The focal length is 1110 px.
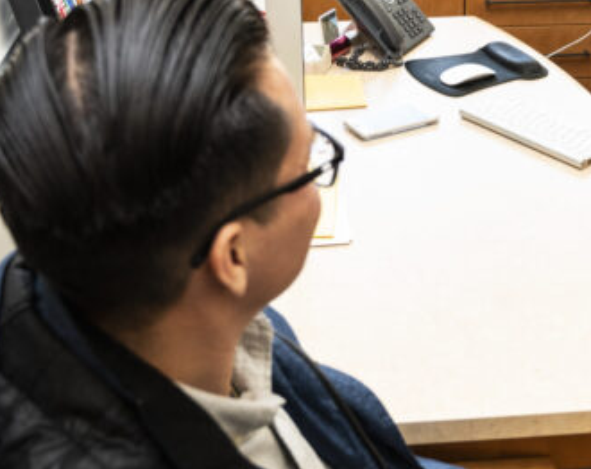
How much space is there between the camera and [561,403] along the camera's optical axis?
4.04 ft

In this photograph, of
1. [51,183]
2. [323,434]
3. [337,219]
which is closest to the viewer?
[51,183]

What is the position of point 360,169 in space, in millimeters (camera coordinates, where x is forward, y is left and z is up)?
(1748, -103, 103)

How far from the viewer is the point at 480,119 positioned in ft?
6.12

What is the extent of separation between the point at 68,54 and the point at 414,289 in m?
0.75

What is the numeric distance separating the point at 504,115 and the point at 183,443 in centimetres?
118

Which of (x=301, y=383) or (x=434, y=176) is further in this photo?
(x=434, y=176)

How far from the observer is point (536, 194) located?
165cm

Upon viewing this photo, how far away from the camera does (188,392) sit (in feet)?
2.79

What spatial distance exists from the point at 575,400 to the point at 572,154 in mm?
595

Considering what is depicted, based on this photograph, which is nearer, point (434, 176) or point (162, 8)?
point (162, 8)

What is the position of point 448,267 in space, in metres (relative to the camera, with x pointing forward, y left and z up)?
(1.48, -0.20, -0.04)

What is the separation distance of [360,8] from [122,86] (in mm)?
1458

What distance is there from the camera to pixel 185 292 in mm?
835

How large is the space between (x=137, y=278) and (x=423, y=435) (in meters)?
0.53

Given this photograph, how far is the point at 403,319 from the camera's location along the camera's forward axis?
54.3 inches

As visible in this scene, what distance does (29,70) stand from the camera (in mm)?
778

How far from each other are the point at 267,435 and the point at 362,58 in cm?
125

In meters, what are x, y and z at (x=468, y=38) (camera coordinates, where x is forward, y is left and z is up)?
(2.28, -0.36, 0.41)

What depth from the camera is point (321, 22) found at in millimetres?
2204

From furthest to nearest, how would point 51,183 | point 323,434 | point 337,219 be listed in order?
point 337,219
point 323,434
point 51,183

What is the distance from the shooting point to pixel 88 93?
76 cm

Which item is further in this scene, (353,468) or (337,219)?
(337,219)
